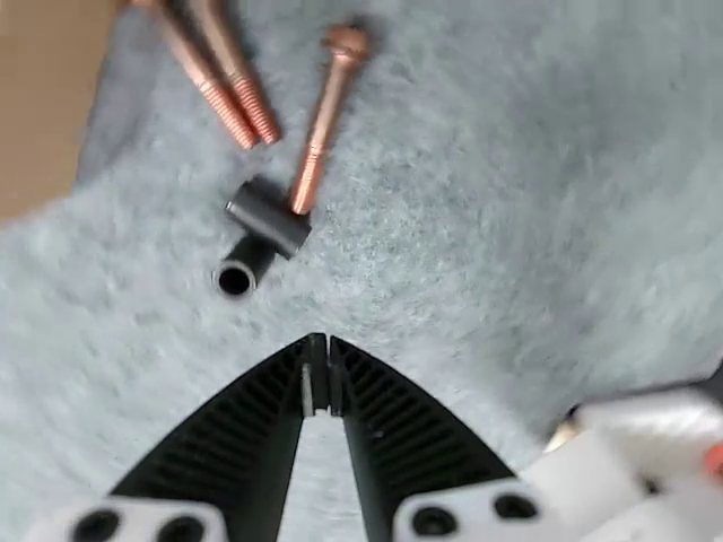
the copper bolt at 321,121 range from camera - 200 millimetres.
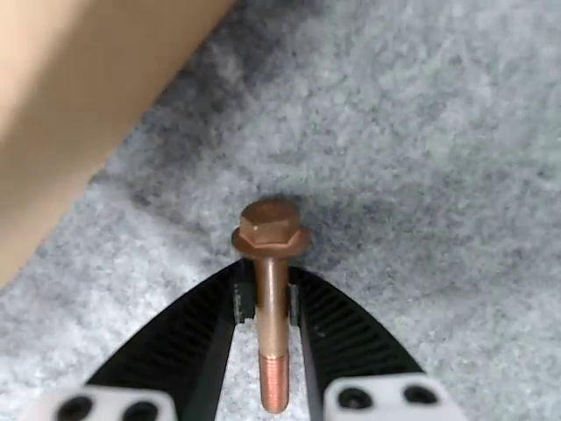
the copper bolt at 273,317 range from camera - 118 millimetres.
